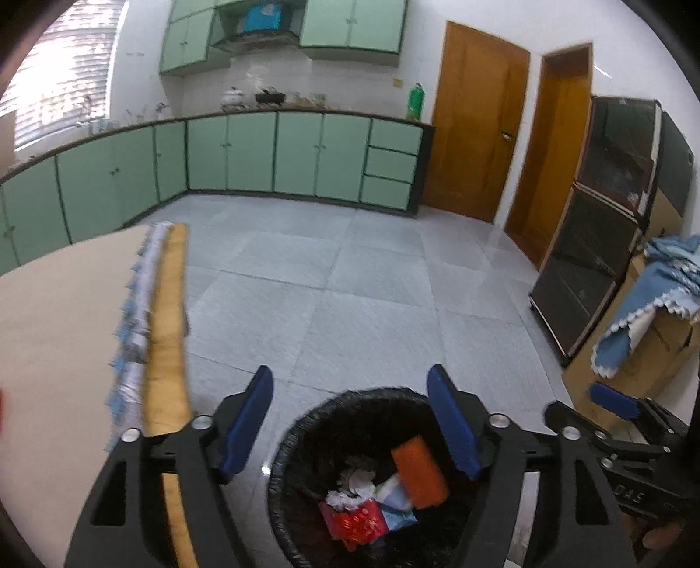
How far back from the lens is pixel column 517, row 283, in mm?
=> 1428 millimeters
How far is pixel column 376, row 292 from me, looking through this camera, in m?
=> 1.155 meters
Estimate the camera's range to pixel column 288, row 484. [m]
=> 0.303 meters
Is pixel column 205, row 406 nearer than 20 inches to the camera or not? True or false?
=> false
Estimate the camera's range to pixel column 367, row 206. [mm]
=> 2015 millimeters
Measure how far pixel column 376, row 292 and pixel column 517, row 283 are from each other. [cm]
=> 96.5 centimeters
